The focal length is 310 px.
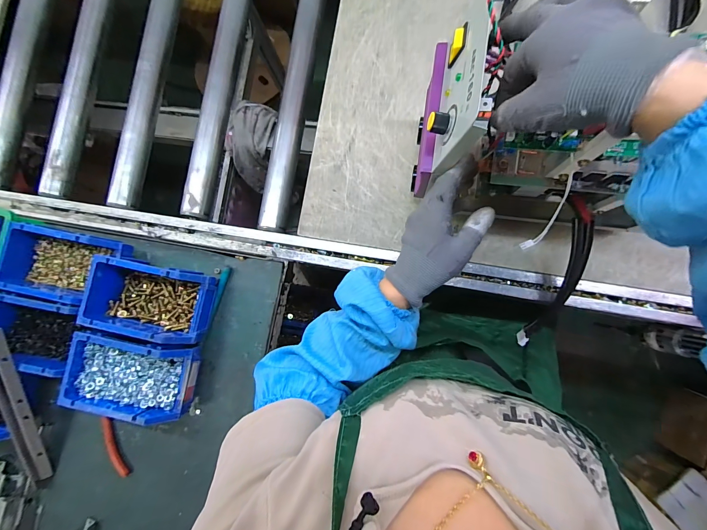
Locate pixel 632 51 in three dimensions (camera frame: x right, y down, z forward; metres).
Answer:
(0.157, -0.120, 0.173)

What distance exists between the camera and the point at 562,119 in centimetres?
20.6

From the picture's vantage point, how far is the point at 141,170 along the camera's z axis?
0.60m

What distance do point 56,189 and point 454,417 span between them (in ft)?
2.63

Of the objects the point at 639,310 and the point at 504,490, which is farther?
the point at 639,310

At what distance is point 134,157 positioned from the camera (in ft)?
1.93

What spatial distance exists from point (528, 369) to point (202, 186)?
25.36 inches

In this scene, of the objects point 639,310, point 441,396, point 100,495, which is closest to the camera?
point 441,396

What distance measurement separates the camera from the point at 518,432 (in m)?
0.23

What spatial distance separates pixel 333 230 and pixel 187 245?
25.0 cm

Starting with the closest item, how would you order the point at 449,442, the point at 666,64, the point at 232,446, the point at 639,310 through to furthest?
the point at 666,64 → the point at 449,442 → the point at 232,446 → the point at 639,310

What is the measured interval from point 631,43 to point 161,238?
1.999 feet

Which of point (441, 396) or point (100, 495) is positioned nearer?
point (441, 396)

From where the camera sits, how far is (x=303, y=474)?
20.7 cm

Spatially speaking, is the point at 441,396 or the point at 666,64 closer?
the point at 666,64

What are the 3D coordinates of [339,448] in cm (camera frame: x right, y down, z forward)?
(-1.0, 12.8, 21.4)

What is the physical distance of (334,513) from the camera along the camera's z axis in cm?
17.4

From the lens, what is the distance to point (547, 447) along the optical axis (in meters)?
0.21

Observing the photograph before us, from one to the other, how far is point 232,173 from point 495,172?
71.1 cm

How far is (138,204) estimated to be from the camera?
1.961ft

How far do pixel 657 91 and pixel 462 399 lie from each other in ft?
0.79

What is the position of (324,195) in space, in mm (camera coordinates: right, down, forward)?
(-48, -115, 502)

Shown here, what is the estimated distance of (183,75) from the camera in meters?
1.22
